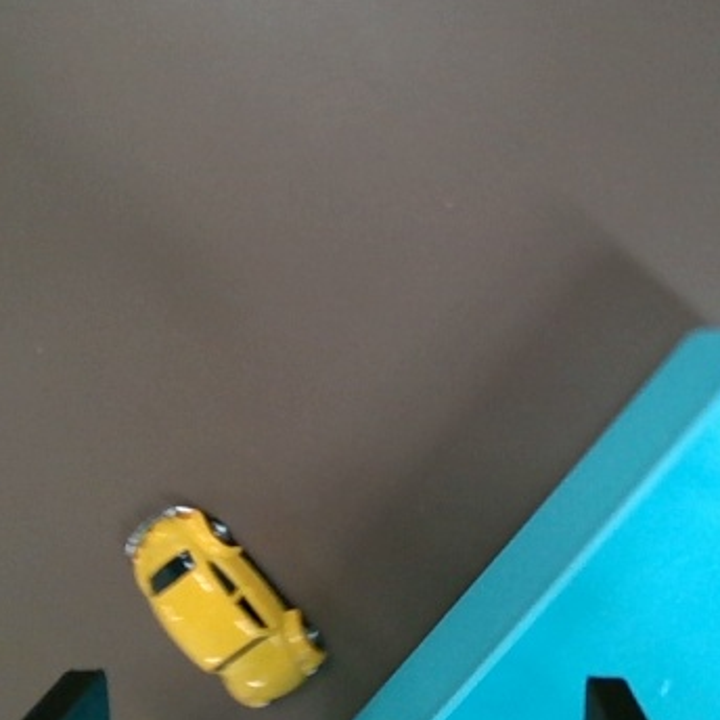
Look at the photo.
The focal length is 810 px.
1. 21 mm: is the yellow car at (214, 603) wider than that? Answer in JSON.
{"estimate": true}
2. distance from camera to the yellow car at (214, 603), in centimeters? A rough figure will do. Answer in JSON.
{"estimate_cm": 37}
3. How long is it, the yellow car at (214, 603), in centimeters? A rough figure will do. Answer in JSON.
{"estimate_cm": 11}
